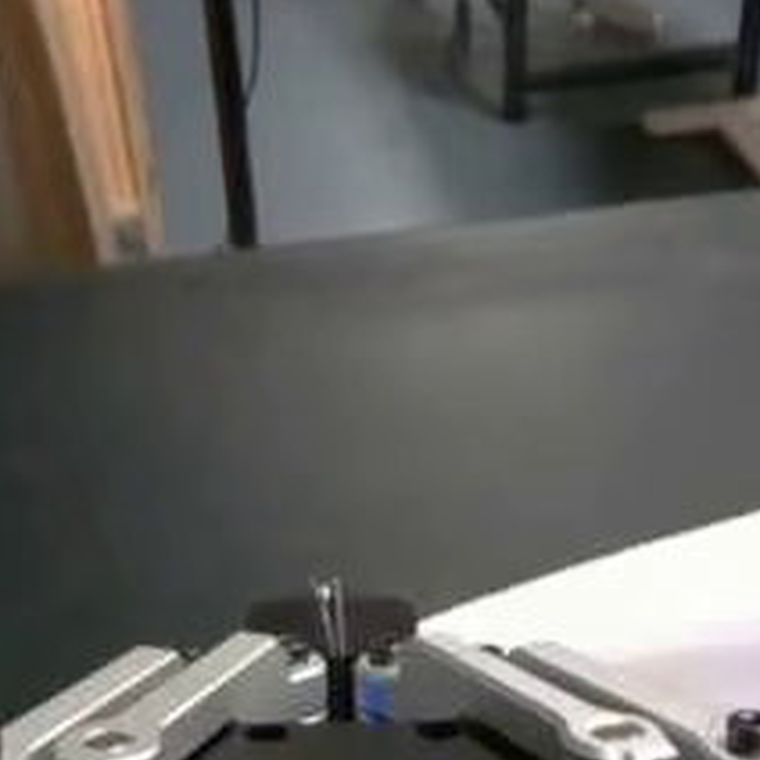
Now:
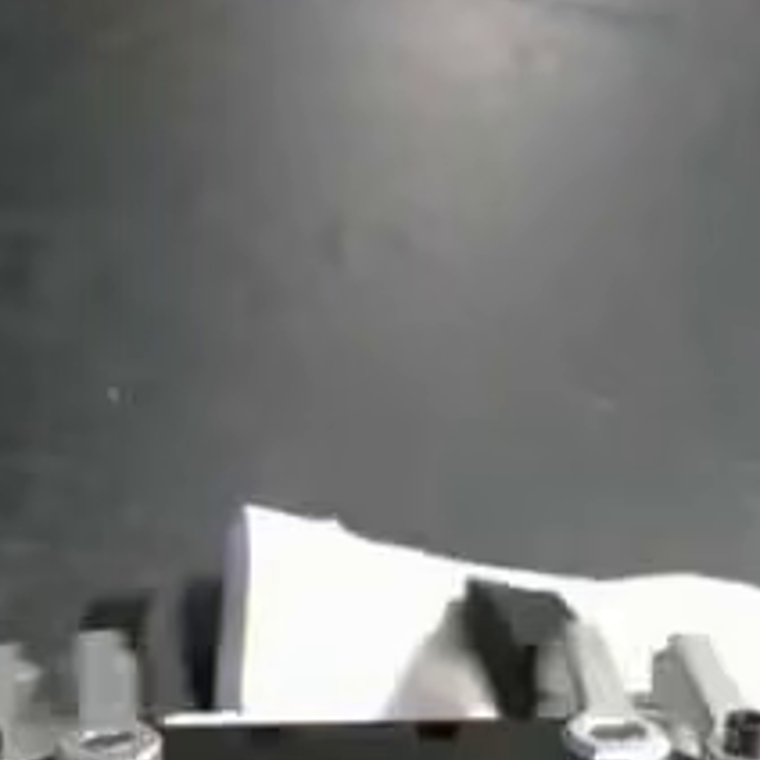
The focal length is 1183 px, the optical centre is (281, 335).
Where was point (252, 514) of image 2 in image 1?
out of view
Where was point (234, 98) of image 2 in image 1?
[254, 495]
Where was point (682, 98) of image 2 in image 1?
[664, 357]
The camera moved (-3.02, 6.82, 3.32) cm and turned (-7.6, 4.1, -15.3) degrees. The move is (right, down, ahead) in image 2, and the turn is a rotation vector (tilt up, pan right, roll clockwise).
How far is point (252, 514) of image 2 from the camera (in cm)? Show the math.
In image 1: out of view, so can't triangulate
Depth by eye ≈ 24.5 cm
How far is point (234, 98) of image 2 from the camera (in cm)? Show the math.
In image 1: (254, 495)
Lens distortion: small
Corrected for the turn = (254, 495) rotated by (7.6, -4.1, 15.3) degrees = (150, 315)
Disparity in y = 315 − 98 = 217 px
Pixels from centre = 315 − 335 = -20 px
Depth = (focal length × move down − pixels from centre × move ahead) ÷ disparity = (1183 × 6.82 − (-20) × 3.32) ÷ 217 = (8068.06 − (-66.4)) ÷ 217 = 8134.46 ÷ 217 = 37.5 cm
